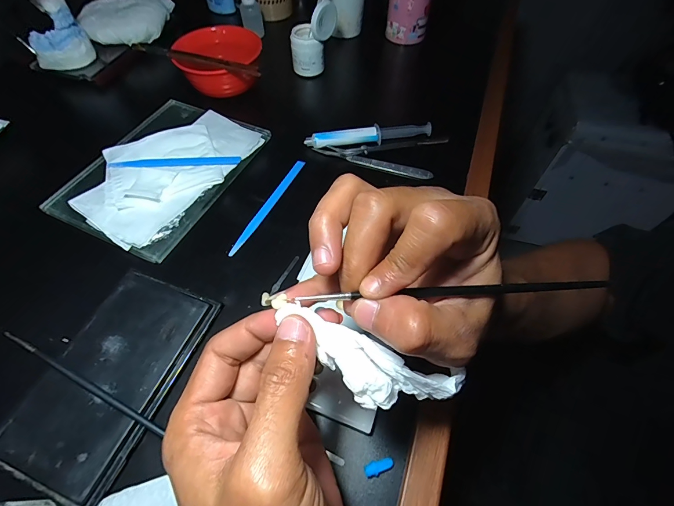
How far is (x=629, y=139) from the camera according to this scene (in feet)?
2.783

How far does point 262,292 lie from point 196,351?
0.068 meters

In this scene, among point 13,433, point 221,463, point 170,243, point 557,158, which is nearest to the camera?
point 221,463

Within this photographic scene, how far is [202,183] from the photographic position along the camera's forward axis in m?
0.352

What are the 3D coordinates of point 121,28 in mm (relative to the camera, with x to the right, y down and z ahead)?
(-300, -312, 479)

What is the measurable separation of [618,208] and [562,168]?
8.88 inches

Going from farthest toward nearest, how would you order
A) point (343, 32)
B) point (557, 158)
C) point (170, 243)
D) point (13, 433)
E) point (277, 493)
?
point (557, 158)
point (343, 32)
point (170, 243)
point (13, 433)
point (277, 493)

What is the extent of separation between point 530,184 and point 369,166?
105.8 centimetres

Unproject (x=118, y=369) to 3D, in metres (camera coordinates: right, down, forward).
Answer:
(-0.161, 0.085, 0.253)

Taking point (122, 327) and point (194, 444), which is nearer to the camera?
point (194, 444)

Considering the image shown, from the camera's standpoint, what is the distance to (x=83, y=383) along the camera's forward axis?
0.246 metres

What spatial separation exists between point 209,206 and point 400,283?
269 mm

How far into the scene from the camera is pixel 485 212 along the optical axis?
0.516ft

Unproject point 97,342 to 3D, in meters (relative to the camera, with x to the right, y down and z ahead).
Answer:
(-0.183, 0.068, 0.263)

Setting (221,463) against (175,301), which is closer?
(221,463)

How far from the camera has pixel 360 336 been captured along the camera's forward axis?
0.166m

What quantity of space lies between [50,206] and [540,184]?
1160 mm

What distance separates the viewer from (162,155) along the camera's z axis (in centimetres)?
37.3

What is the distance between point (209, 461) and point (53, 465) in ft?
0.525

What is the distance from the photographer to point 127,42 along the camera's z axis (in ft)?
1.603

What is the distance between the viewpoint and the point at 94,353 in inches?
10.16

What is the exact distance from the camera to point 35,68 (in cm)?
46.8

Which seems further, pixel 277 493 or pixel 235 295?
pixel 235 295
